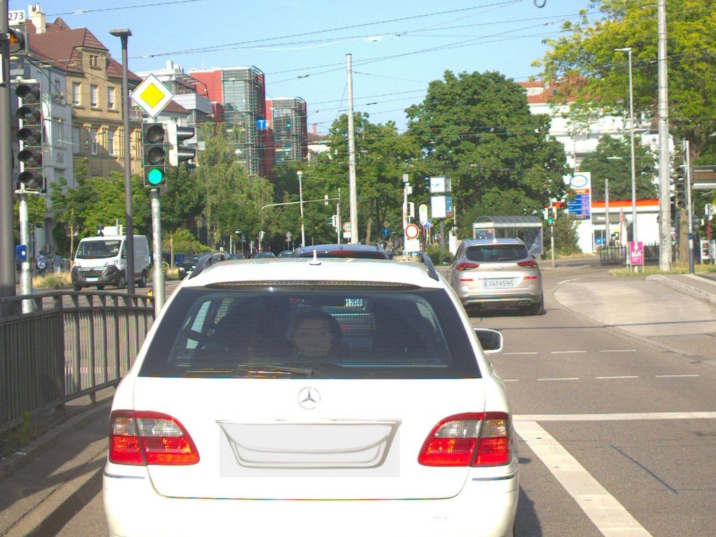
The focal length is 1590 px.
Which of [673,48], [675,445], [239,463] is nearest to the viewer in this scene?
[239,463]

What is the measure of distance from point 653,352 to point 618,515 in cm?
1304

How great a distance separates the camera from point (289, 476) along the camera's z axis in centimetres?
607

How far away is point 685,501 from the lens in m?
9.48

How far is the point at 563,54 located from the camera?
6733 centimetres

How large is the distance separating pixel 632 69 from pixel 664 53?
2607mm

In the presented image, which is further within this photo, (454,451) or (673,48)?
(673,48)

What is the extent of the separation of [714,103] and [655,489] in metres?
56.9

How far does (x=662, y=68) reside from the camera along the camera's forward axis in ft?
222

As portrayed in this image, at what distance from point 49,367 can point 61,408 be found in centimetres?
48

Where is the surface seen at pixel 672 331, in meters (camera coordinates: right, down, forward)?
(5.07, 1.01, 25.50)

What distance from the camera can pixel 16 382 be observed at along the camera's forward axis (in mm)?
10417

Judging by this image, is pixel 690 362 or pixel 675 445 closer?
pixel 675 445

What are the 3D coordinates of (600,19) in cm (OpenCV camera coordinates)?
(1035, -1052, 6745)

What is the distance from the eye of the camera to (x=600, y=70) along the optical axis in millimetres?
72423

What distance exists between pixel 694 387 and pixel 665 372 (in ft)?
6.69

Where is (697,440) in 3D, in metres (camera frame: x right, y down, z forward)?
(2.63, 1.33, 12.28)

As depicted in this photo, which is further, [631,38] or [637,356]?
[631,38]

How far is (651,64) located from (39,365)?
62126 mm

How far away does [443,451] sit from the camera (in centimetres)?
596

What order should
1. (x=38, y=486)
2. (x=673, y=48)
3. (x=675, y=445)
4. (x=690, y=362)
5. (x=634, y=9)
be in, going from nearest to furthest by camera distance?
(x=38, y=486), (x=675, y=445), (x=690, y=362), (x=673, y=48), (x=634, y=9)

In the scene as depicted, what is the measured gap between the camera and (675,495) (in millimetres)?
9808

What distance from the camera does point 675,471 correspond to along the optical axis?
10795mm
